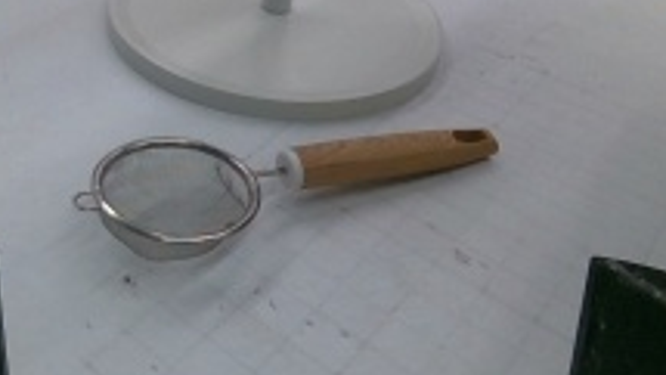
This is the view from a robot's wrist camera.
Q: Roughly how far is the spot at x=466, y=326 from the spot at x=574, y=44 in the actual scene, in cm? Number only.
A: 27.6
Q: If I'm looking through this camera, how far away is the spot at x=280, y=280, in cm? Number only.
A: 27.8
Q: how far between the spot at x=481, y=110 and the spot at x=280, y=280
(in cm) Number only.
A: 18.4
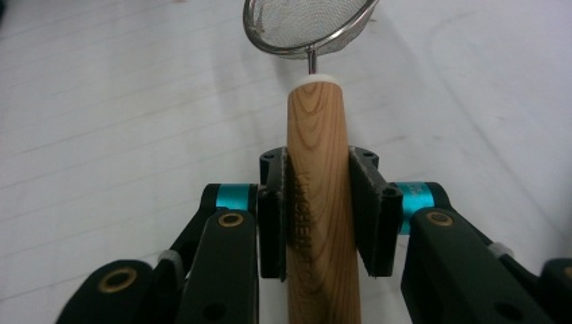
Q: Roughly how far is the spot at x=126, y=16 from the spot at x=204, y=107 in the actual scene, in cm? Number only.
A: 11.6
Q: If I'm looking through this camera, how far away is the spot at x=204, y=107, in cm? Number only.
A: 16.0
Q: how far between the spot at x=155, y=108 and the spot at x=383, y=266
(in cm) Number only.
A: 14.6
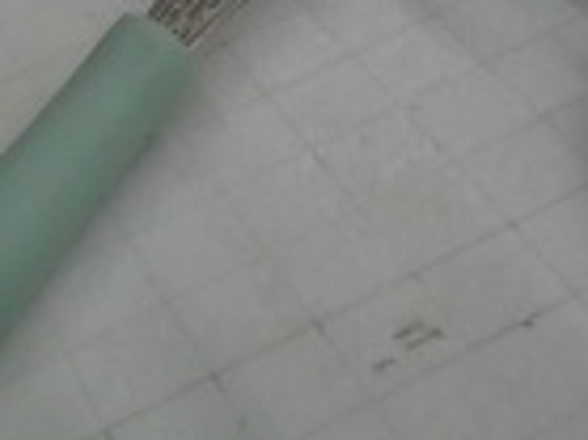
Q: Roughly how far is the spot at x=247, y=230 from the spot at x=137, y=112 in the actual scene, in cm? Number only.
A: 3.5
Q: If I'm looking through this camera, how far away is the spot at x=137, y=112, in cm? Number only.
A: 19.5
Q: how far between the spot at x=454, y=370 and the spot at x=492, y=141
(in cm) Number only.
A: 5.7
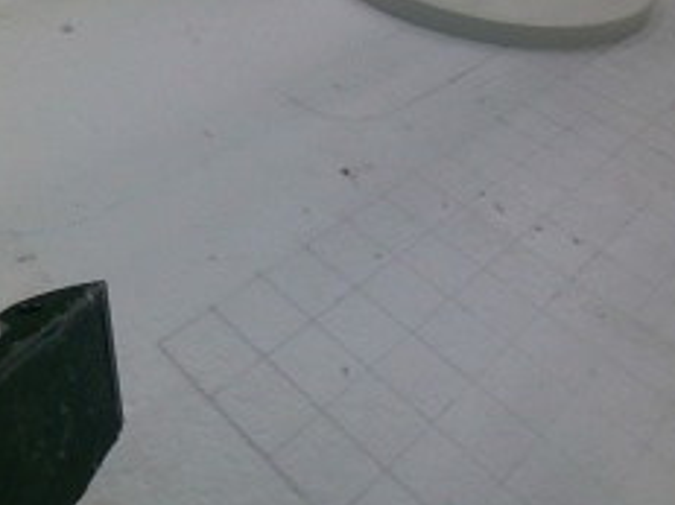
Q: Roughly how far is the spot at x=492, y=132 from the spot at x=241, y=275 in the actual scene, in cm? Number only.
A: 13.2
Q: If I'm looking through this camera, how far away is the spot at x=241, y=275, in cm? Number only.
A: 20.5
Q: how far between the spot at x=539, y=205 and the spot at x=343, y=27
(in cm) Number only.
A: 14.5
